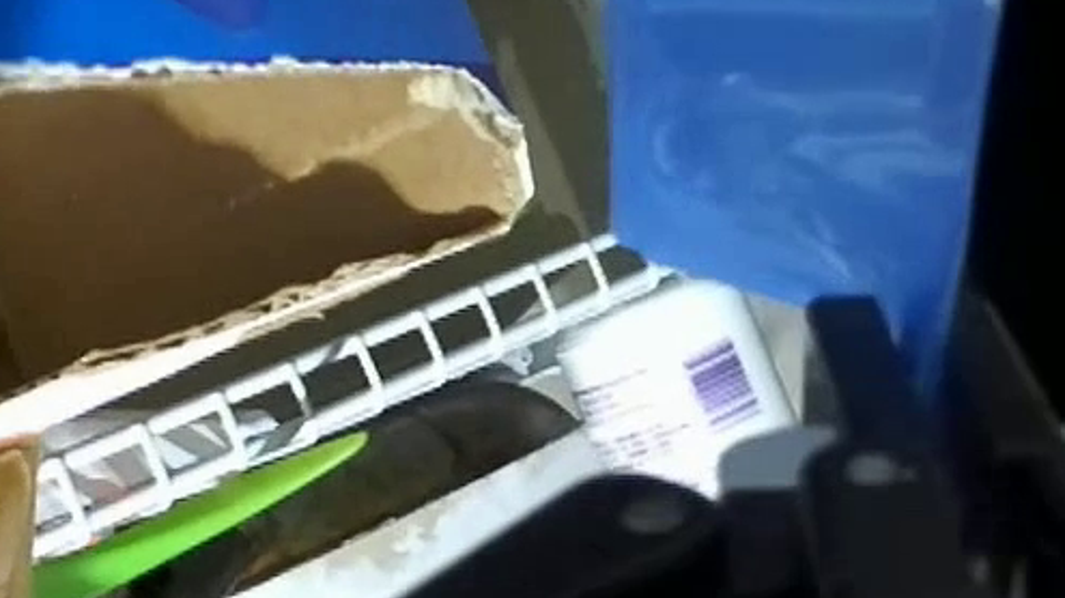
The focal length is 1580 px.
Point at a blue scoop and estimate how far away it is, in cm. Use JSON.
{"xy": [814, 3], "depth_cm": 15.7}
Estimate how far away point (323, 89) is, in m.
0.34
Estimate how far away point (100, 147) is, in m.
0.36
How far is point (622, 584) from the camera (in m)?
0.11
